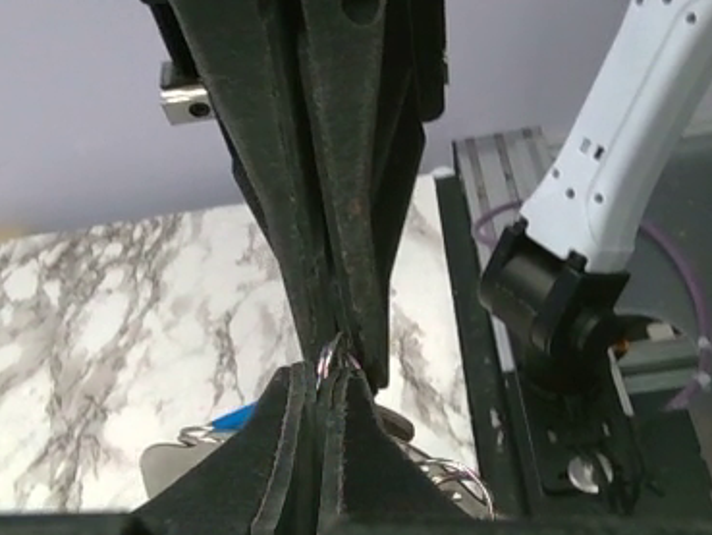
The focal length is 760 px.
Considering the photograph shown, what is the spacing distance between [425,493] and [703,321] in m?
0.579

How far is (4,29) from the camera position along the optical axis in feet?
2.287

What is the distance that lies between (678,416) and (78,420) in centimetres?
48.4

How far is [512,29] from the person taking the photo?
2.360 feet

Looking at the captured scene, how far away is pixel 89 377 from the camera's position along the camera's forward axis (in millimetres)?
675

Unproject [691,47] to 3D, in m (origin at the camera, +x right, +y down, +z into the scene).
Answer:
(0.182, -0.119, 0.411)

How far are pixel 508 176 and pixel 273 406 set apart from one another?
2.194 ft

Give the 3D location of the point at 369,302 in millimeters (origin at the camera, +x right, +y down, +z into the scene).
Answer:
(3, 7, 161)

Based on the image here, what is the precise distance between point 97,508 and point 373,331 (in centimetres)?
49.7

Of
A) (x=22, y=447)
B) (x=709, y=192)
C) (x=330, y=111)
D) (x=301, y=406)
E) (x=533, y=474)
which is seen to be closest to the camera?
(x=301, y=406)

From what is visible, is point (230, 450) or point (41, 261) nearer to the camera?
point (230, 450)

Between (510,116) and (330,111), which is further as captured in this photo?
(510,116)

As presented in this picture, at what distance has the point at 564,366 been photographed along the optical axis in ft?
1.694

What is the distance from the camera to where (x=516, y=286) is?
1.605ft

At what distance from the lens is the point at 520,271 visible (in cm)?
48.9

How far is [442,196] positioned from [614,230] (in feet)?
1.052

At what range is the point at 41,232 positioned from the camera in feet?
2.854

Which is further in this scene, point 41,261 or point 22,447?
point 41,261

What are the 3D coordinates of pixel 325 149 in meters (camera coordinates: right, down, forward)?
(-0.006, -0.024, 0.155)

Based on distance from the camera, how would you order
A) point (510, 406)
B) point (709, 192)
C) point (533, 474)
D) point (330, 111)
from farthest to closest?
point (709, 192)
point (510, 406)
point (533, 474)
point (330, 111)

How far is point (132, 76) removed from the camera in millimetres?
736

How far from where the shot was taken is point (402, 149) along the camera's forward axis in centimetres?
19.6

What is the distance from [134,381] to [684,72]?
495mm
